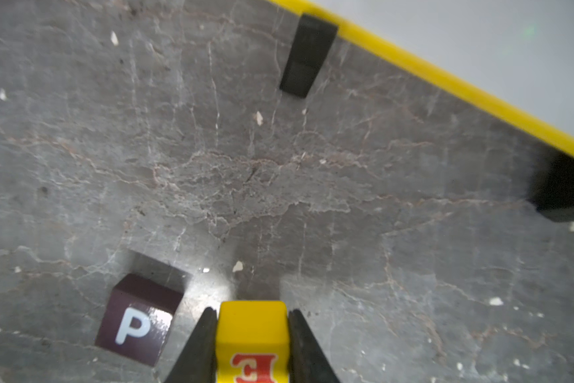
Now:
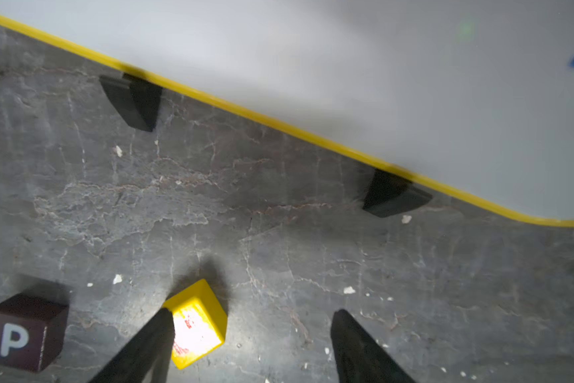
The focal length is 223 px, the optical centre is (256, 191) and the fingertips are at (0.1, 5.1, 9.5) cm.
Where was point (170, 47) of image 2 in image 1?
out of view
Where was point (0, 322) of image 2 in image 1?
[122, 305]
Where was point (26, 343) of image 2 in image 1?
[147, 332]
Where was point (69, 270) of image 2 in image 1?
[184, 252]
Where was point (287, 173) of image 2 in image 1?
[449, 161]
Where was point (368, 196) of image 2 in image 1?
[539, 197]
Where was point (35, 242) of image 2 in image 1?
[149, 216]
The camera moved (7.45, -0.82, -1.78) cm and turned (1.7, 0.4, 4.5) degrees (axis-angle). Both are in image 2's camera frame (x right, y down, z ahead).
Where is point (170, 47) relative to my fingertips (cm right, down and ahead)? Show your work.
Match in image 1: out of view, so can't triangulate
Estimated depth ≈ 8.3 cm
Right of the camera ≈ -3.2 cm
Down from the camera ≈ -5.0 cm
From the fingertips = (right, down, depth) - fingertips = (-3.2, -5.0, 8.3) - (0.1, 5.1, 9.5) = (-3.3, -10.1, -1.2) cm
If I closed now, would that point be between the fingertips? no
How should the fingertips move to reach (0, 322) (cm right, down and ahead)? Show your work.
Match in image 1: (122, 305)
Lens distortion: small
With the camera's turn undone = (122, 305) rotated by (-1.7, -0.4, -4.5) degrees = (127, 324)
Shift in x = 127 - 0 = 127 px
Pixels from centre = 127 - 256 = -129 px
Depth = (focal length · move right - pixels from centre · move ahead) / shift = (223 · 7.45 - (-129) · (-1.78)) / 127 = (1661.35 - 229.62) / 127 = 1431.73 / 127 = 11.3 cm
Right of the camera ≈ -13.0 cm
Down from the camera ≈ 6.2 cm
From the fingertips = (right, down, depth) - fingertips = (-13.0, 6.2, 11.3) - (0.1, 5.1, 9.5) = (-13.1, 1.1, 1.8) cm
If I closed now, would that point be between the fingertips? no
